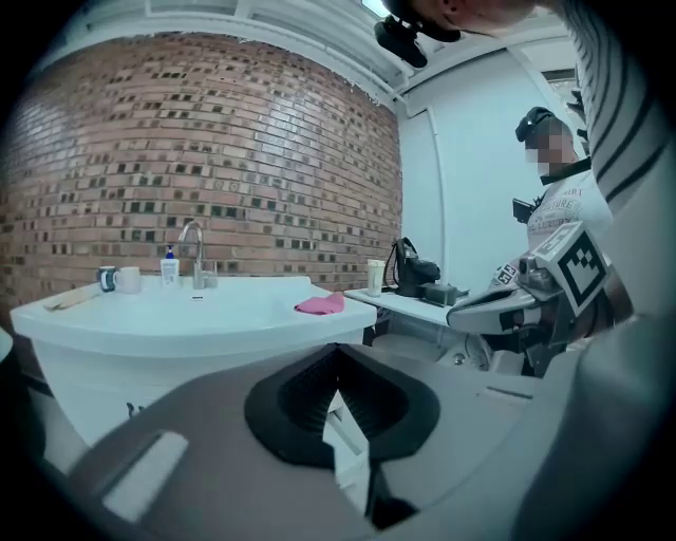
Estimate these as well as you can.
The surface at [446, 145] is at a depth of 92 centimeters.
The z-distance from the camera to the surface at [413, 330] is 112 centimeters.
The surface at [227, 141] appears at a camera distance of 54 centimeters.
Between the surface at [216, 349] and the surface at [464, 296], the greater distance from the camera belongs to the surface at [464, 296].
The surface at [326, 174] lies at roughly 87 centimeters from the camera.
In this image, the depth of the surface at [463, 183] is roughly 87 centimeters.
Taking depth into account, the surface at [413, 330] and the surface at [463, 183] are 114 centimeters apart.
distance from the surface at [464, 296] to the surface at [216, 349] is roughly 109 centimeters
